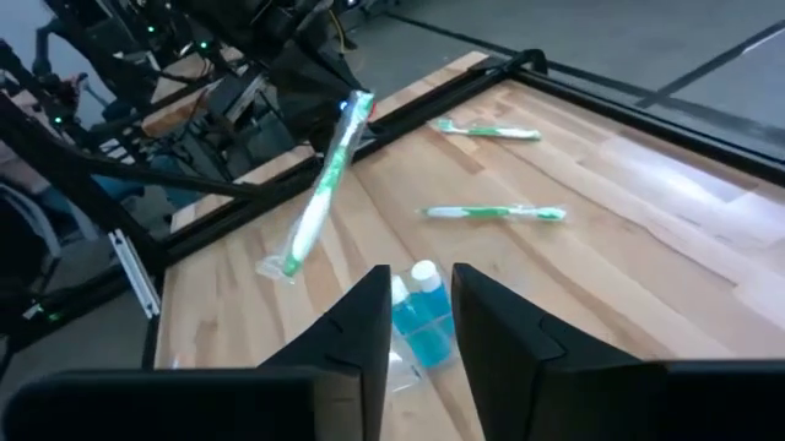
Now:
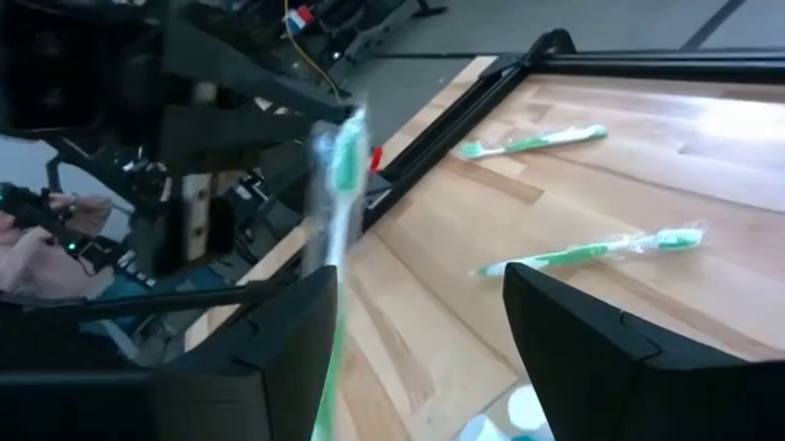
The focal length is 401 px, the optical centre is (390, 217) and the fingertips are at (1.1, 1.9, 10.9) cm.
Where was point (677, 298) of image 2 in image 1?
[536, 248]
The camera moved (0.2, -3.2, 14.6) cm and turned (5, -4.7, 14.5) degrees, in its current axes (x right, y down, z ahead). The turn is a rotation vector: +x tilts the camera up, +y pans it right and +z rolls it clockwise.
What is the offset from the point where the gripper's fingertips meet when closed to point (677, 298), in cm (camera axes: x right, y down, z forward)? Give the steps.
In image 1: (536, 248)
Lens distortion: small
Corrected for the turn = (536, 248) rotated by (-5, 4.7, -14.5) degrees = (583, 241)
Parallax in x = 583 - 677 = -94 px
Pixels from centre = 583 - 390 = 193 px
Depth = (focal length × move right - pixels from centre × move ahead) / parallax = (401 × 0.2 - 193 × 14.6) / (-94) = (80.2 - 2817.8) / (-94) = -2737.6 / (-94) = 29.1 cm
Right of the camera ≈ 21.1 cm
Down from the camera ≈ 6.0 cm
From the fingertips = (right, down, depth) - fingertips = (21.1, 6.0, 29.1) - (1.1, 1.9, 10.9) = (20.0, 4.1, 18.2) cm
Is that point where the fingertips would close? no
